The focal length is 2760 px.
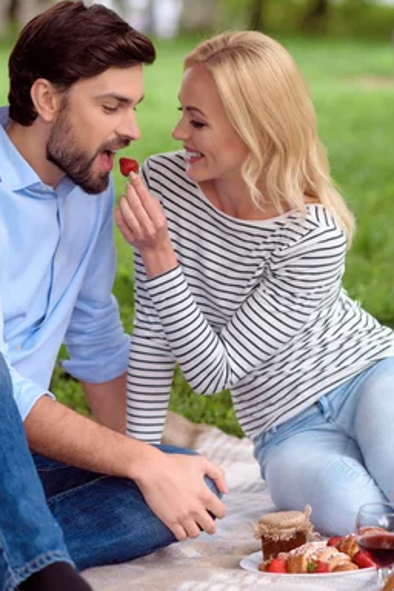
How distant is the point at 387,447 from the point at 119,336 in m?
1.09

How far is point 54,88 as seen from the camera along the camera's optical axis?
7836mm

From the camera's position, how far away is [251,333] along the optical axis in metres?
8.37

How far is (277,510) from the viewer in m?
8.99

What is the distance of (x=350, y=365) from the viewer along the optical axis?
8.79 metres

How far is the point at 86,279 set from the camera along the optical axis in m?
8.71

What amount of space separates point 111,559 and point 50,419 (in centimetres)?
88

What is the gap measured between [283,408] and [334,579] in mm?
1412

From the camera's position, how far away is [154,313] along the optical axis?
27.8 ft

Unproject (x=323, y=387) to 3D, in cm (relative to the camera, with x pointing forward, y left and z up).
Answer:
(879, -40, -29)

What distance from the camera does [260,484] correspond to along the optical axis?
983cm

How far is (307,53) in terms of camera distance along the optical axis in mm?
51212

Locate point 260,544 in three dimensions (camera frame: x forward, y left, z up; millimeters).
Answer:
(8365, -194, -755)

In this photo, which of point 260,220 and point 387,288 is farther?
point 387,288

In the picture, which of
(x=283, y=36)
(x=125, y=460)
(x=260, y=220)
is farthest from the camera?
(x=283, y=36)

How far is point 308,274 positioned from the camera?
841 cm

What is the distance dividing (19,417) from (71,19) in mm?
1663

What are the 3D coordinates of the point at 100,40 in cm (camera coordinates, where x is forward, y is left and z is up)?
(776, 27, 72)

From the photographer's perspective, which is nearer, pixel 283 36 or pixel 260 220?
pixel 260 220

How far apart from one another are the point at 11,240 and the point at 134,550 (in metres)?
0.95

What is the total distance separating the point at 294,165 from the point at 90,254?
691 mm

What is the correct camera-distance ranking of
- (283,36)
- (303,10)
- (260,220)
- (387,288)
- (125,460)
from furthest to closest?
(303,10), (283,36), (387,288), (260,220), (125,460)

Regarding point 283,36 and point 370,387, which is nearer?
point 370,387
